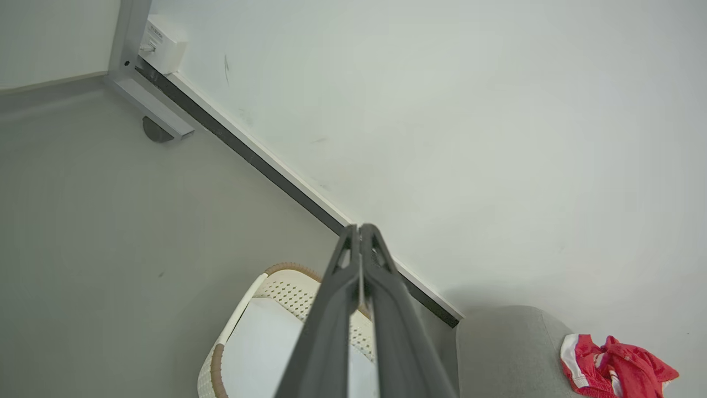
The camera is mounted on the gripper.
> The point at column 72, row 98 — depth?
19.9 in
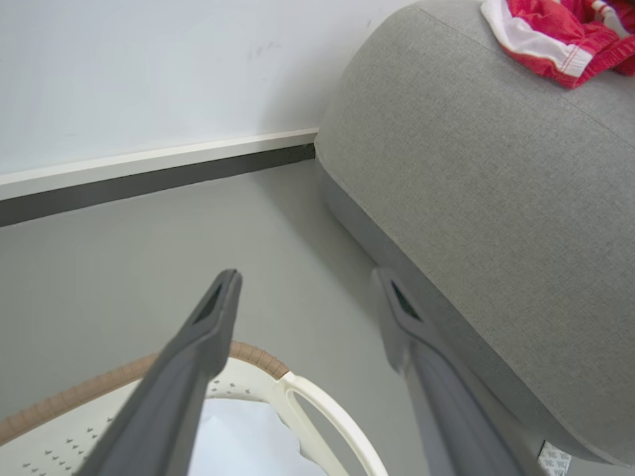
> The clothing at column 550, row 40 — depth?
11.4 in
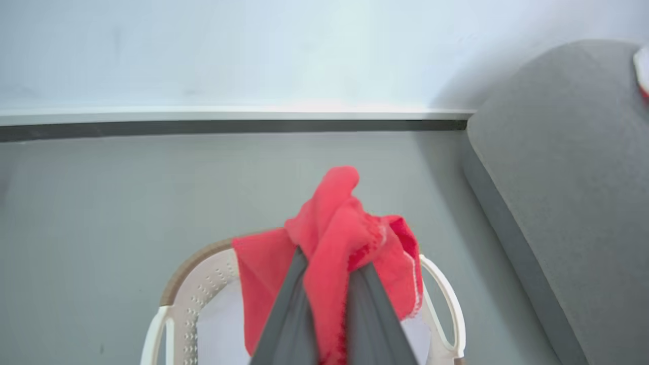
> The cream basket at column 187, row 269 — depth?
9.8 in
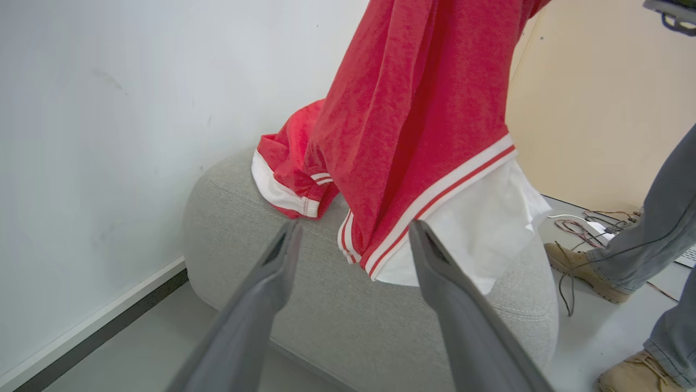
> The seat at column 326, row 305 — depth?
12.8 in
